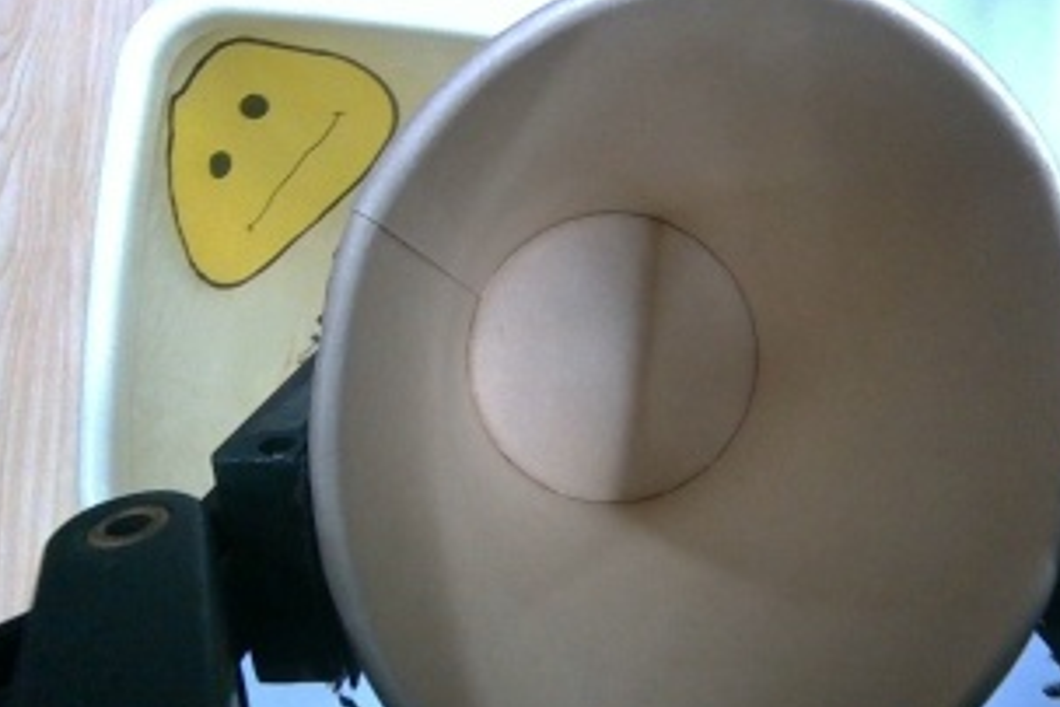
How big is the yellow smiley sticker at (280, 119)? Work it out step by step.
Real span ≈ 6.7 cm
Edges: (180, 219), (344, 56)
Apparent span = √((344 - 180)² + (219 - 56)²) = 231 px
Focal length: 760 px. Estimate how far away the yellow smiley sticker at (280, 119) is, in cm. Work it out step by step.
Distance from the camera = focal length · real span / apparent span = 760 · 6.7 / 231 = 22.0 cm
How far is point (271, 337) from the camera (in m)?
0.271
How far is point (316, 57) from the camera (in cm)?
21.2
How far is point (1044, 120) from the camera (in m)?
0.361
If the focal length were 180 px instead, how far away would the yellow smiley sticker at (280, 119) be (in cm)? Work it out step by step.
Distance from the camera = focal length · real span / apparent span = 180 · 6.7 / 231 = 5.2 cm
